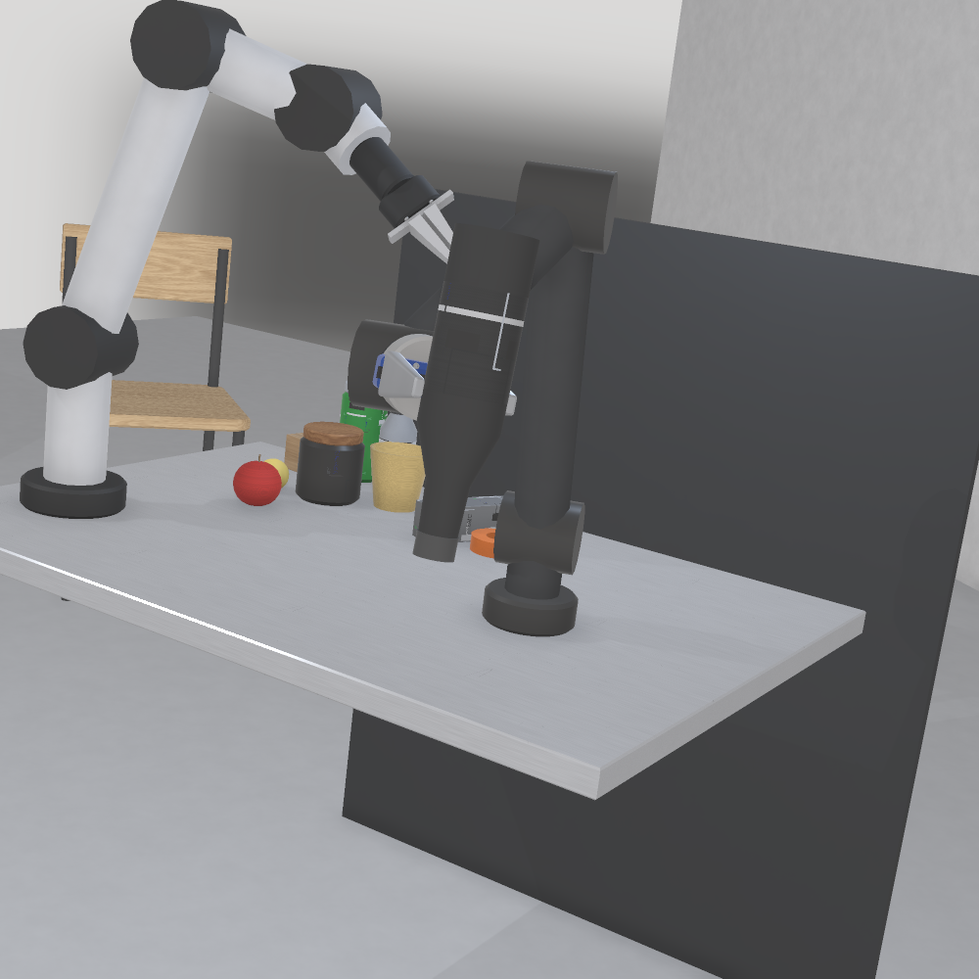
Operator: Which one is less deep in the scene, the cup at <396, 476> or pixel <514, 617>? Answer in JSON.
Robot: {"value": "pixel <514, 617>"}
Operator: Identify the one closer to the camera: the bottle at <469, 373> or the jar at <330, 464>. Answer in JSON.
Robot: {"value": "bottle"}
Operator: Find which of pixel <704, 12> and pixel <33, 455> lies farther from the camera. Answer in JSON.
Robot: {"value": "pixel <704, 12>"}
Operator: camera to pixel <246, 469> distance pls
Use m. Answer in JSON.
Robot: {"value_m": 1.96}
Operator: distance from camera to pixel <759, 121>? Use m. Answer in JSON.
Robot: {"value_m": 6.07}
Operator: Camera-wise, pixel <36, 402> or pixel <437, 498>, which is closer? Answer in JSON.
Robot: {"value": "pixel <437, 498>"}
